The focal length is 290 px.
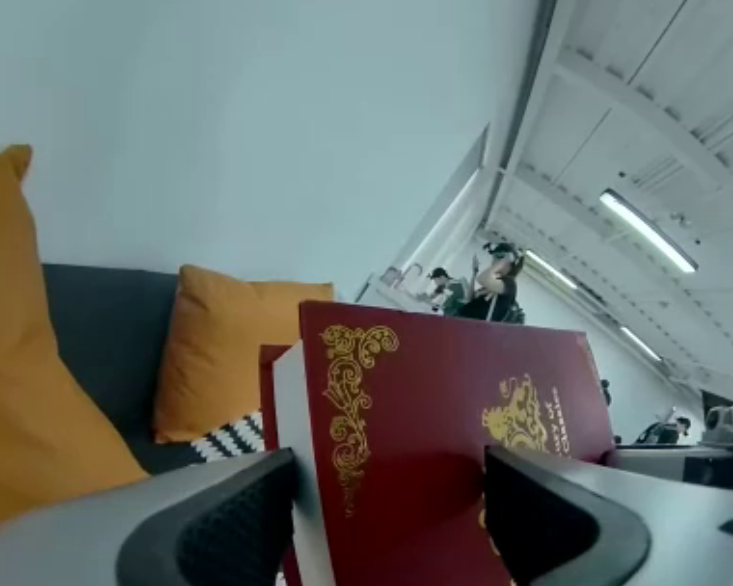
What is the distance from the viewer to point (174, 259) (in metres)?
0.573

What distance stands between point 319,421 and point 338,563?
5.2cm

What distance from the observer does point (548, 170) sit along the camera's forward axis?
2.833 meters

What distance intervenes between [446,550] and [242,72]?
0.671 meters

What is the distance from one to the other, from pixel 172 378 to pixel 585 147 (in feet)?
10.600

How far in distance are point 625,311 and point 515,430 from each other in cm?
554.9

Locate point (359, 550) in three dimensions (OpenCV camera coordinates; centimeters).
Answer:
(-0.4, 9.1, 8.2)

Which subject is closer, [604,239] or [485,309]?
[485,309]

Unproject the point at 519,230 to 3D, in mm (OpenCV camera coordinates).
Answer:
(2460, -1045, 4321)

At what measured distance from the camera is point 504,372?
12.4cm

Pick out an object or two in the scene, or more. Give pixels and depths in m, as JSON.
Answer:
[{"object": "book", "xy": [450, 446], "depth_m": 0.104}]

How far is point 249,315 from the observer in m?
0.583

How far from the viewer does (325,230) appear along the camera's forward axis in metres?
1.036

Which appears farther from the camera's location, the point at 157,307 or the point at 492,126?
the point at 492,126

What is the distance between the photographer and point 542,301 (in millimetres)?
4447

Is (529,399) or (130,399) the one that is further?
(130,399)

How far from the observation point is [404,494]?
94mm

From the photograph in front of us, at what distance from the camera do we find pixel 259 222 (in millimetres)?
740
